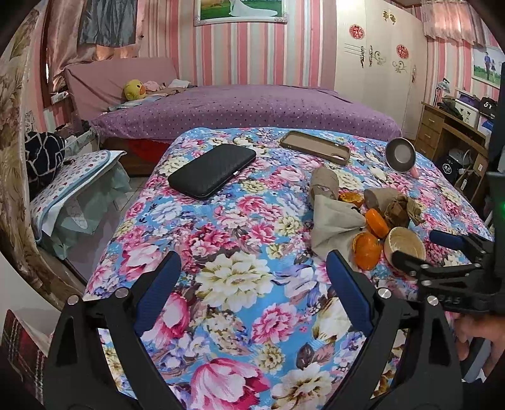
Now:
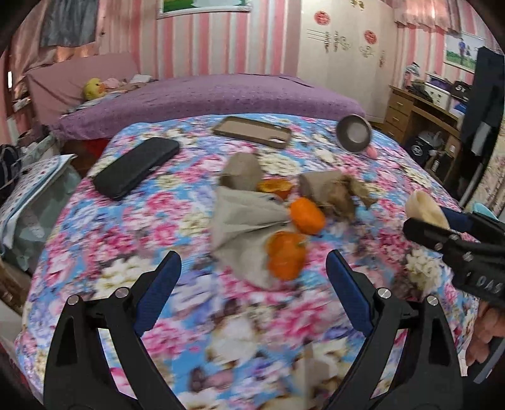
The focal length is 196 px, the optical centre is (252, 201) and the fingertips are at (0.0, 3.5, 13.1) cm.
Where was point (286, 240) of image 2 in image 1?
[370, 240]
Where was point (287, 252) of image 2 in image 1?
[369, 248]
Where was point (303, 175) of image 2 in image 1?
[370, 191]
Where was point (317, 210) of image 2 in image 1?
[383, 219]
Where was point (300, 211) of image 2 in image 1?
[373, 219]
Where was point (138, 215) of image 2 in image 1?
[231, 215]
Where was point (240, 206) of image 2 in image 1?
[335, 212]
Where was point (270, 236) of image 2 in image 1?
[354, 237]
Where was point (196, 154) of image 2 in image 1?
[271, 163]
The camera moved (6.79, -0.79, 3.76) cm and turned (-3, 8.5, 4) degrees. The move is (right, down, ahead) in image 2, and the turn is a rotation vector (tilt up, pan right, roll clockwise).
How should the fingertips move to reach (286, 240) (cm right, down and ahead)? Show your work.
In image 1: (370, 240)
Lens distortion: too large to triangulate
Estimated depth: about 14.7 cm
Right of the camera: about 2.7 cm
Down from the camera: about 3.1 cm
Offset = (right, down, depth) - fingertips = (2.7, 3.1, 14.7) - (0.0, 3.5, 13.1) = (2.7, -0.4, 1.6) cm
Between the fingers? no
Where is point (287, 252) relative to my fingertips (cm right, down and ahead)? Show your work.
In image 1: (369, 248)
Lens distortion: too large to triangulate
Estimated depth: about 14.1 cm
Right of the camera: about 2.7 cm
Down from the camera: about 3.8 cm
Offset = (right, down, depth) - fingertips = (2.7, 3.8, 14.1) - (0.0, 3.5, 13.1) = (2.7, 0.3, 1.0) cm
Between the fingers? maybe
